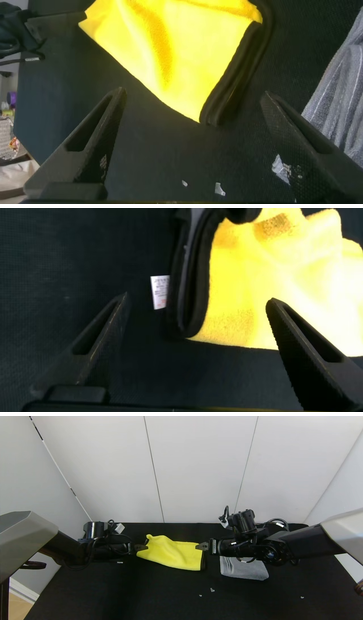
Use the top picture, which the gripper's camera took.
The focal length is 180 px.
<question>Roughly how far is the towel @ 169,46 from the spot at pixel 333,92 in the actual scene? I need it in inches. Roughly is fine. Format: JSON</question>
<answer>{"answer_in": 7}</answer>
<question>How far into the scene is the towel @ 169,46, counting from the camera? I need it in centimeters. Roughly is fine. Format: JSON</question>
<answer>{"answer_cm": 24}</answer>
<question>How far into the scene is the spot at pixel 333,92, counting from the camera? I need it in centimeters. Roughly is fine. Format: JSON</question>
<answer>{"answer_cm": 15}</answer>
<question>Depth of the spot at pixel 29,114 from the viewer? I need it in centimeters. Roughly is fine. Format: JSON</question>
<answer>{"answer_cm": 49}</answer>
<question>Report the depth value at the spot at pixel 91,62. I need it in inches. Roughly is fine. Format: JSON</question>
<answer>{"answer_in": 14}</answer>
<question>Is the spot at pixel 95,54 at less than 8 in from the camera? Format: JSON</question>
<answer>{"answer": false}</answer>
